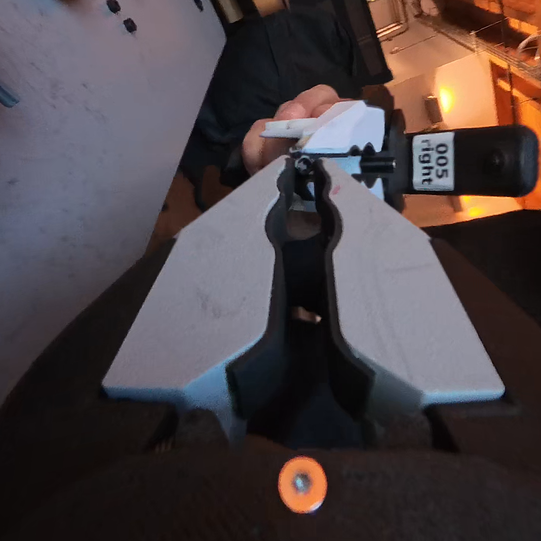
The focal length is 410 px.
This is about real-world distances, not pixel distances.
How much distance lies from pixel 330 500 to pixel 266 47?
0.997 meters

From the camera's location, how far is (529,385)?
0.216 feet

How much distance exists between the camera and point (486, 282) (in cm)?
8.2

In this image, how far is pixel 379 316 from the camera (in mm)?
77

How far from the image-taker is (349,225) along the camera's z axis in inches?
3.83

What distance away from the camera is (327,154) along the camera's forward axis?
16.0 centimetres

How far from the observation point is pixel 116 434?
66 mm

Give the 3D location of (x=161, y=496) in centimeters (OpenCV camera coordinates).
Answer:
(-1.2, 2.6, 5.6)

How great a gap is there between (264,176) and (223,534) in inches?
3.33

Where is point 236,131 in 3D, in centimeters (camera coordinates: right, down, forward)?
(-7.5, -33.2, 92.3)

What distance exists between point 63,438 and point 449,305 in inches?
2.63

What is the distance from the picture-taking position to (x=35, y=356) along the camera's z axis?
0.120 metres

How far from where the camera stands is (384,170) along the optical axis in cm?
24.0

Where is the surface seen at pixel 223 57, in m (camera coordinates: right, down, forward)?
(-0.101, -0.481, 0.854)

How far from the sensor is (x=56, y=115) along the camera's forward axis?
15.2 cm
